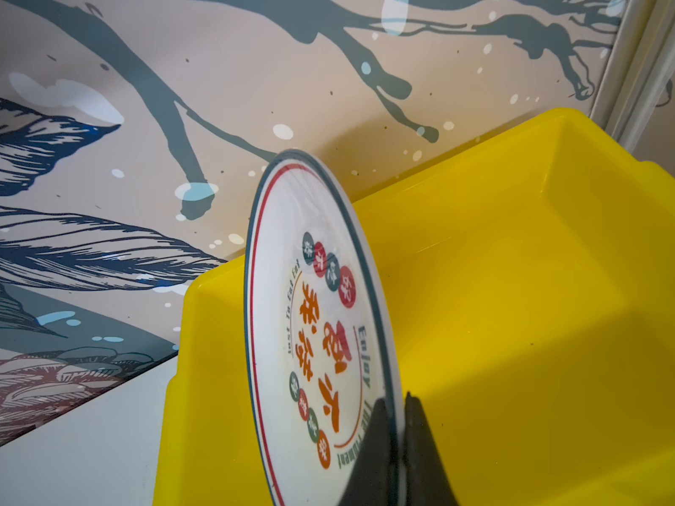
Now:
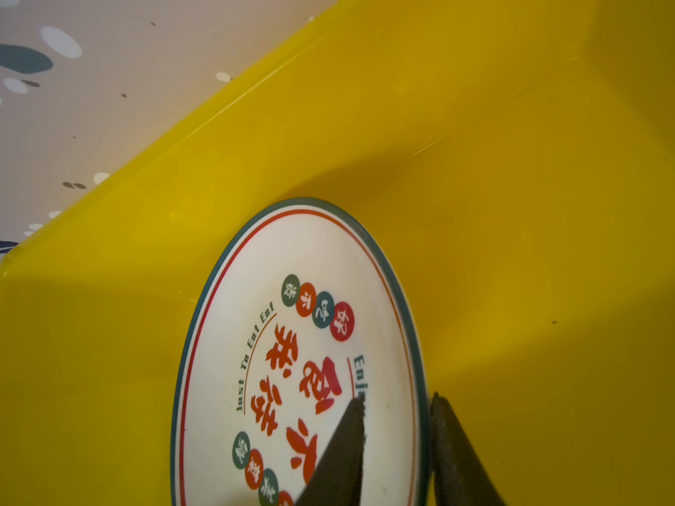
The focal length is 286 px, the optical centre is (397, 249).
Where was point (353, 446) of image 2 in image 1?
on the gripper
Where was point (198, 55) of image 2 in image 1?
[349, 162]
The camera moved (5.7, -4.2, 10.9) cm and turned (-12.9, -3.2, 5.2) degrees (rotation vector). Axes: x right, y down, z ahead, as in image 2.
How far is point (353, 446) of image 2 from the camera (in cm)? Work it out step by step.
In image 1: it moves with the camera, so can't triangulate
Estimated depth: about 7.3 cm
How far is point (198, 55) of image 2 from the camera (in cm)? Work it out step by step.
In image 1: (349, 162)
Lens distortion: small, but non-square pixels can throw off triangulation
Estimated depth: about 13.8 cm
